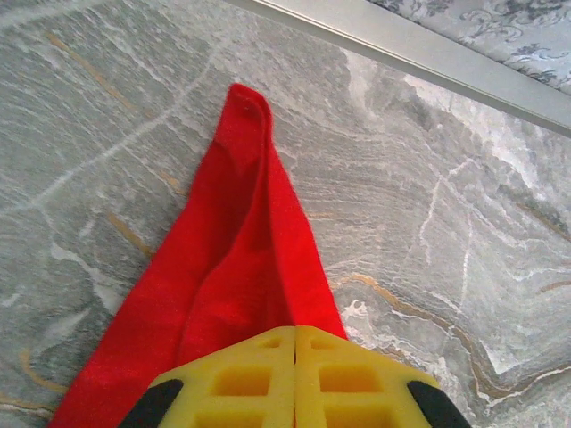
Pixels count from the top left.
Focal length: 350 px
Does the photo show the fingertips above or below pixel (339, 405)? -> In the photo, the fingertips are above pixel (339, 405).
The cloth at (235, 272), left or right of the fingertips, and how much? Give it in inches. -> For the fingers to line up with the cloth at (235, 272), the hand should shift 0.7 inches to the left.
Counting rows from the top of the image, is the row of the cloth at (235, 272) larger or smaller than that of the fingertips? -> The row number is smaller for the cloth at (235, 272).
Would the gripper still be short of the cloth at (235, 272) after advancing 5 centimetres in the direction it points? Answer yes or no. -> no
